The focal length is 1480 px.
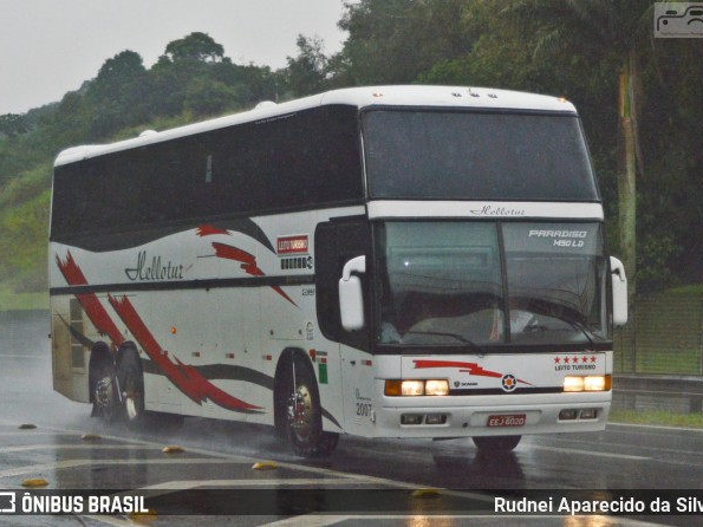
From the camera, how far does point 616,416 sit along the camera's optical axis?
21.8 m

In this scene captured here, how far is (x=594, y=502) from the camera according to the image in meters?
11.6

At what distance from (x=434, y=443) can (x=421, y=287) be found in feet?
13.0

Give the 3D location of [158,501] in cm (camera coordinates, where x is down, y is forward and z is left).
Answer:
(197, 1224, 159)

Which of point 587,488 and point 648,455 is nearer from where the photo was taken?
point 587,488

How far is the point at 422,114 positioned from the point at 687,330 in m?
12.8

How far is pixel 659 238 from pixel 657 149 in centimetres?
296

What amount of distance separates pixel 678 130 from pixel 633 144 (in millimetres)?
8772

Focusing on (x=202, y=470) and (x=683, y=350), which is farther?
(x=683, y=350)

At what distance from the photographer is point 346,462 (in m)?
15.3

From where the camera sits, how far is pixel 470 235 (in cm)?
1411

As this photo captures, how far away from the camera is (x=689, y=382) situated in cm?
2230

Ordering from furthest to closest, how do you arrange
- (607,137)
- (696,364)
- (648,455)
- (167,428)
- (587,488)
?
(607,137) → (696,364) → (167,428) → (648,455) → (587,488)

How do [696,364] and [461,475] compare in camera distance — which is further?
[696,364]

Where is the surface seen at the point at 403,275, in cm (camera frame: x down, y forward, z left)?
(12, 1392, -49)

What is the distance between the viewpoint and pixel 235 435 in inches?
758

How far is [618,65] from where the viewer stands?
40.5 metres

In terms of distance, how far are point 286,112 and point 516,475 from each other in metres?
4.96

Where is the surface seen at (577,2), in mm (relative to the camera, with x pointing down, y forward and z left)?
(-6799, 38610, -5889)

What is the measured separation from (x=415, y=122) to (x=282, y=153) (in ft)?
7.24

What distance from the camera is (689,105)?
45.7 m

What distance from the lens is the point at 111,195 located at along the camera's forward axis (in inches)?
822

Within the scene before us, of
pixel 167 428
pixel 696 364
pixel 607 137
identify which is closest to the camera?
pixel 167 428
